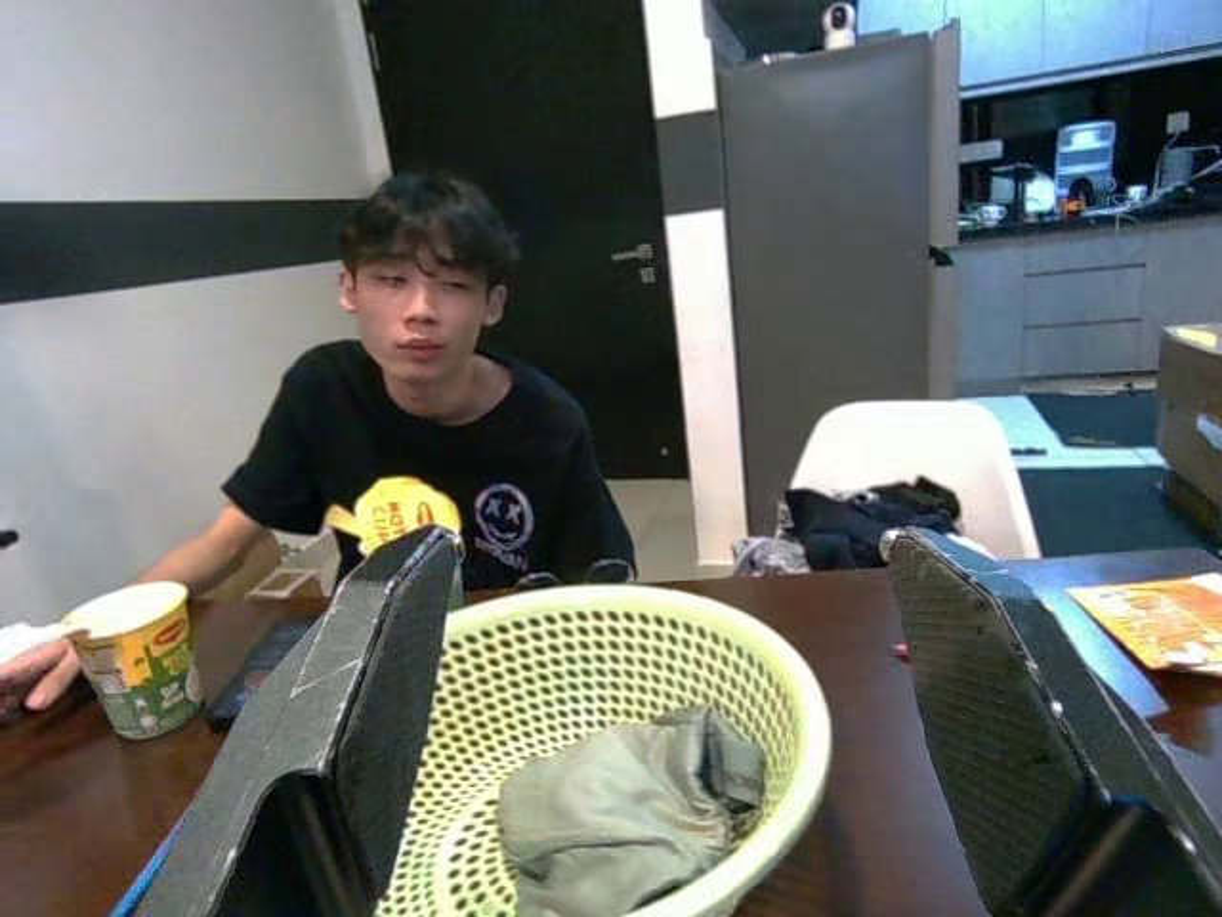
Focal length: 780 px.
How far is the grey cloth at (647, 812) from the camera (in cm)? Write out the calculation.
Physical size ≈ 15.6 cm
Edge pixels: (504, 849), (761, 784)
Size in the image = sqrt((761 - 504)^2 + (849 - 784)^2) = 265 px
Distance from the camera = focal length * physical size / size in the image = 780 * 15.6 / 265 = 45.9 cm
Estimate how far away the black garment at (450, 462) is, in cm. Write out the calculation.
Physical size ≈ 45.3 cm
Edge pixels: (272, 408), (617, 513)
Size in the image = sqrt((617 - 272)^2 + (513 - 408)^2) = 361 px
Distance from the camera = focal length * physical size / size in the image = 780 * 45.3 / 361 = 97.9 cm
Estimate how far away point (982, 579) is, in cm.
8.7
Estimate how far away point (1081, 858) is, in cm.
6.7
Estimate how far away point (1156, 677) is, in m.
0.549
